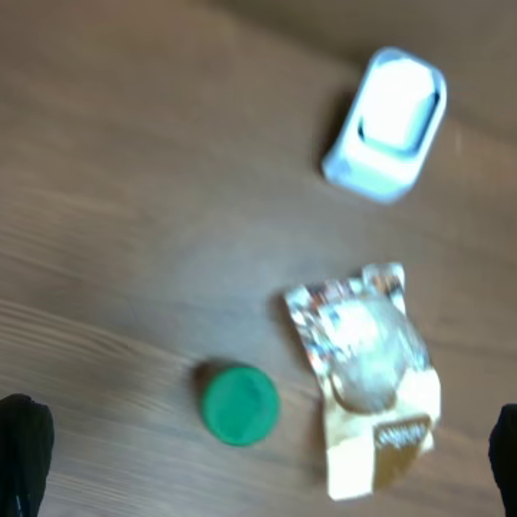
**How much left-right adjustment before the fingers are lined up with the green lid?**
For the green lid: 0.8 in left.

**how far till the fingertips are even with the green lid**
9.1 in forward.

